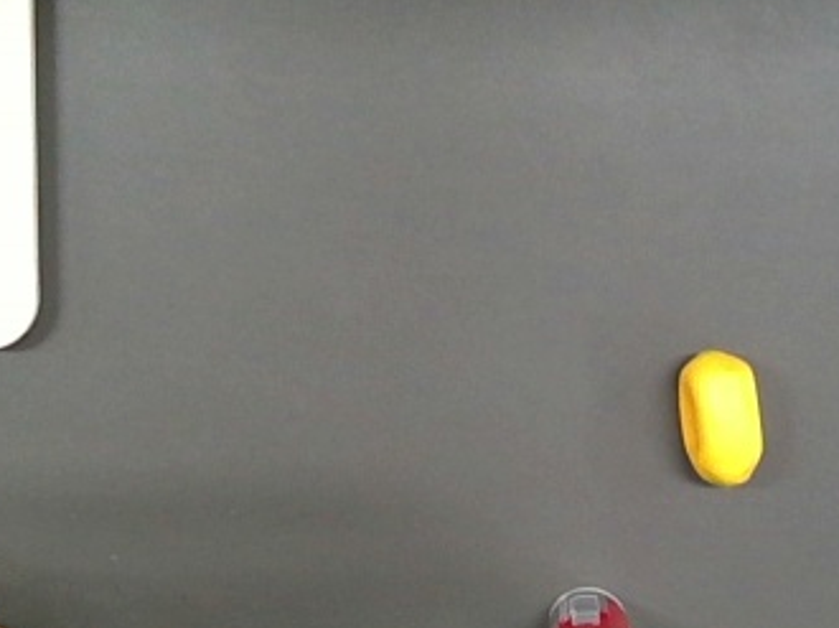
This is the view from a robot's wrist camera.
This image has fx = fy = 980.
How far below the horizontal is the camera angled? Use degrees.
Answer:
81
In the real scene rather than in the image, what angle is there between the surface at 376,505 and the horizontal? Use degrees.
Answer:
0
